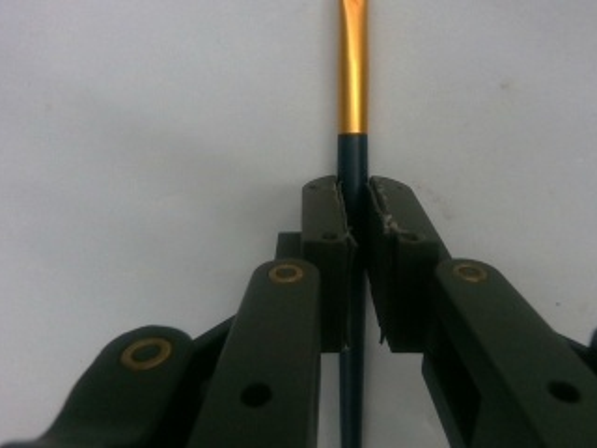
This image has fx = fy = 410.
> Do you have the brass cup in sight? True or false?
false
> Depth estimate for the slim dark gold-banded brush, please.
approx. 10.1 cm
